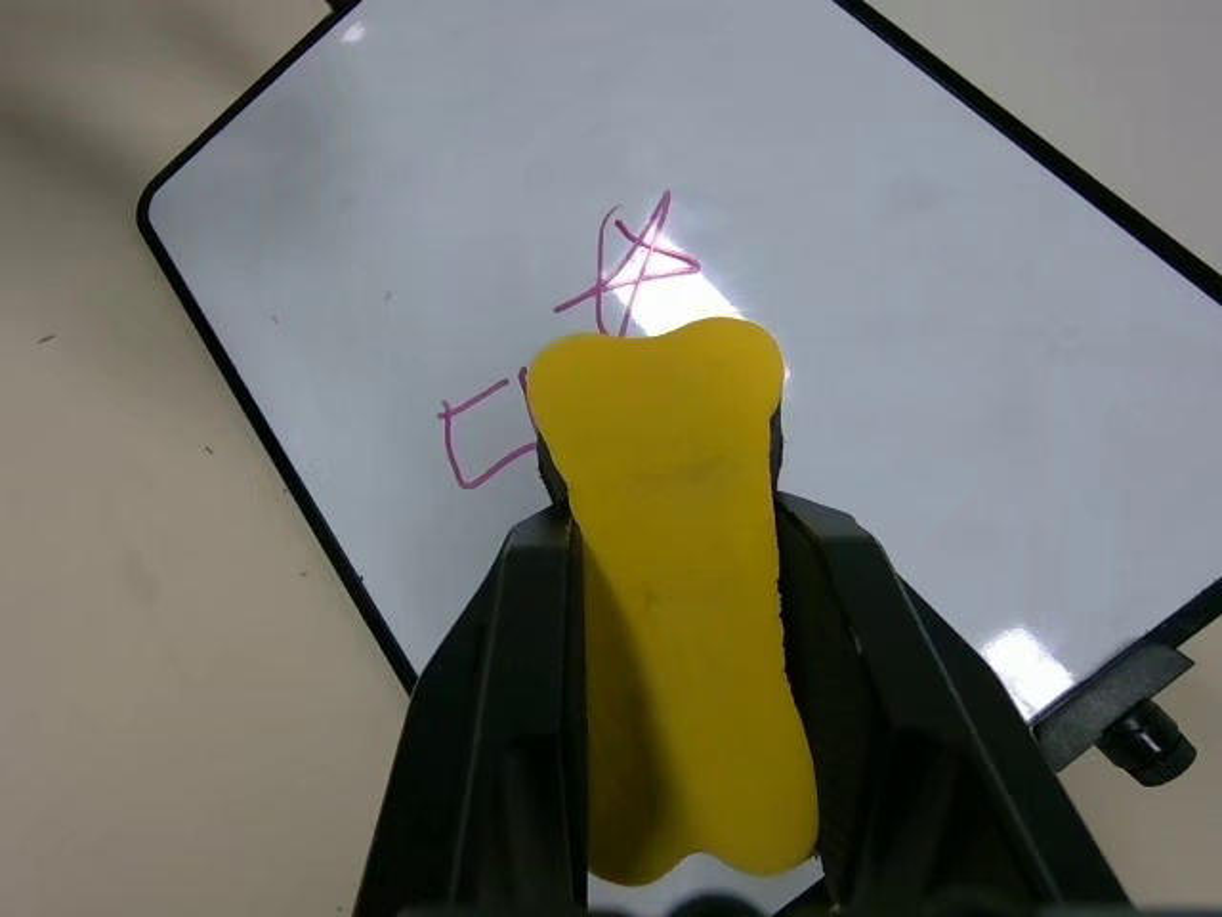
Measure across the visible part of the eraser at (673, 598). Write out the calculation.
Actual size: about 6.0 cm
Opposite edges: (651, 336), (695, 852)
Size in pixels = sqrt((695 - 651)^2 + (852 - 336)^2) = 518 px
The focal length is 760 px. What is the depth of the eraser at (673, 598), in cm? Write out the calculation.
Depth = focal length * actual size / size in pixels = 760 * 6.0 / 518 = 8.8 cm
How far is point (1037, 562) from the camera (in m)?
0.152
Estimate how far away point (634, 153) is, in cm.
19.4
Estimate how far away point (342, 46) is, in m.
0.224
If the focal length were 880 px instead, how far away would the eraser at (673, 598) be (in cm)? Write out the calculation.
Depth = focal length * actual size / size in pixels = 880 * 6.0 / 518 = 10.2 cm
